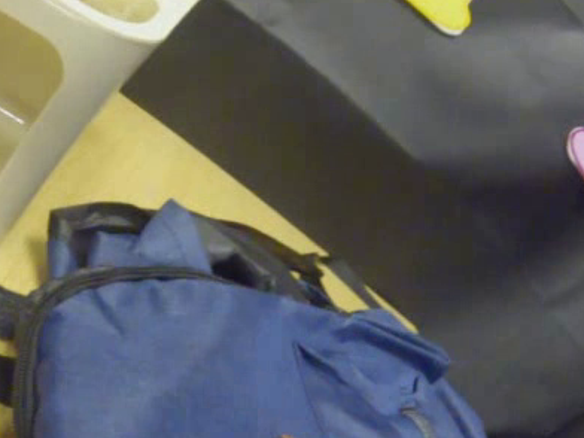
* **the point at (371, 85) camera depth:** 24.4 inches
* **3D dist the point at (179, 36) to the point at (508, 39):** 17.7 inches
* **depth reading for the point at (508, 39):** 23.5 inches
